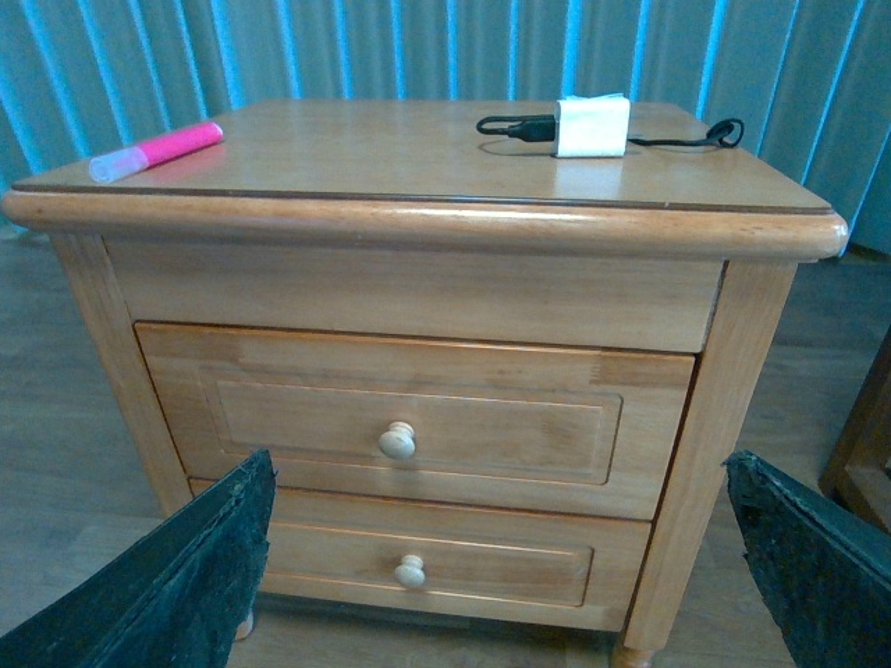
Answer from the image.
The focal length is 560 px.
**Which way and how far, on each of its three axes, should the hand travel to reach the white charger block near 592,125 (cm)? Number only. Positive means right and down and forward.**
(9.0, -0.8, 32.2)

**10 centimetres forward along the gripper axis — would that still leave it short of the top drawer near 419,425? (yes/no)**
Yes

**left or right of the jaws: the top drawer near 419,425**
left

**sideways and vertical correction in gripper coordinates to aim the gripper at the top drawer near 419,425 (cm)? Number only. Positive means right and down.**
(-2.7, 17.8)

